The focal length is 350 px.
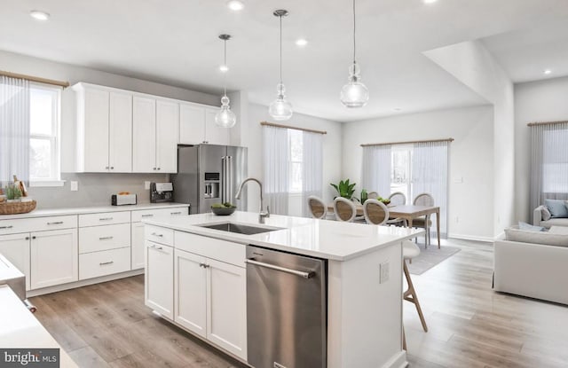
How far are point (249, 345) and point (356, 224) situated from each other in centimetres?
118

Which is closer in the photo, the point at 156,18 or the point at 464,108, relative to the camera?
the point at 156,18

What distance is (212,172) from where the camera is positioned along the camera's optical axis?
4840 mm

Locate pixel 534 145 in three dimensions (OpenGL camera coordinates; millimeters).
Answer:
(5275, 803, -7355)

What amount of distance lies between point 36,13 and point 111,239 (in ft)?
7.81

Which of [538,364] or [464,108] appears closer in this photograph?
[538,364]

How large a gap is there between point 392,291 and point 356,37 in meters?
2.45

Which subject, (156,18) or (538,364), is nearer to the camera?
(538,364)

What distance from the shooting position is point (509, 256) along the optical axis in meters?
3.67

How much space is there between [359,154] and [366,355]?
7110 millimetres

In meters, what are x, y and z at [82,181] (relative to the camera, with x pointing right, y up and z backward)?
(-2.51, 0.03, -4.37)

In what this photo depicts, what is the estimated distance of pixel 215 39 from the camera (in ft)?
11.5

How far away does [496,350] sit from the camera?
2504 millimetres

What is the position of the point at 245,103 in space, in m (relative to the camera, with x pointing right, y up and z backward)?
(-0.62, 1.30, -5.63)

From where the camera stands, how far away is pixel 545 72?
6871 millimetres

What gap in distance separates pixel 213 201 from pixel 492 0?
3773mm

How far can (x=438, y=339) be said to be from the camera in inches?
106

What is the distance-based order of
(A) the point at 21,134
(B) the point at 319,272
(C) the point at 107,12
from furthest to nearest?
1. (A) the point at 21,134
2. (C) the point at 107,12
3. (B) the point at 319,272

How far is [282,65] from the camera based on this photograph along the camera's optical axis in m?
4.33

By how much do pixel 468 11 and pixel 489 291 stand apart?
2.84m

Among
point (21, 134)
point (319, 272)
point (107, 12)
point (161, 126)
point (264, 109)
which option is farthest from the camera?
point (264, 109)

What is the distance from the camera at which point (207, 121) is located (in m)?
5.31

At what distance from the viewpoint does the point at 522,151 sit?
300 inches
